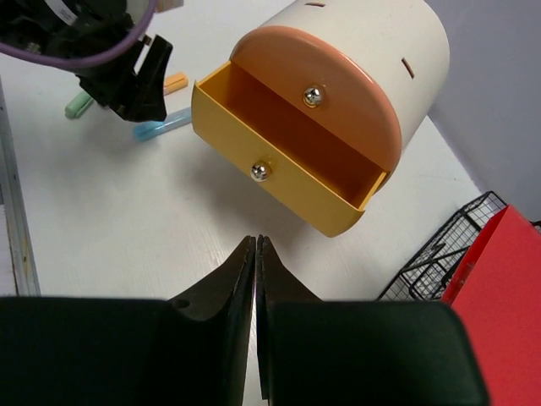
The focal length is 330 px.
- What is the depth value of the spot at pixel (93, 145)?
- 0.484 m
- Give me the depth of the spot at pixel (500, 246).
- 0.263 m
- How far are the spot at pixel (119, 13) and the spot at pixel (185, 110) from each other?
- 0.261 m
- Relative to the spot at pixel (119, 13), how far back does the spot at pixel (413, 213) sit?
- 0.275 m
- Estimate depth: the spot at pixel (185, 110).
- 0.537 m
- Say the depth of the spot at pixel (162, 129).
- 0.511 m
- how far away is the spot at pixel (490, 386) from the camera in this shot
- 0.197 m
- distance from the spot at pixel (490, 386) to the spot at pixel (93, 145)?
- 0.526 m
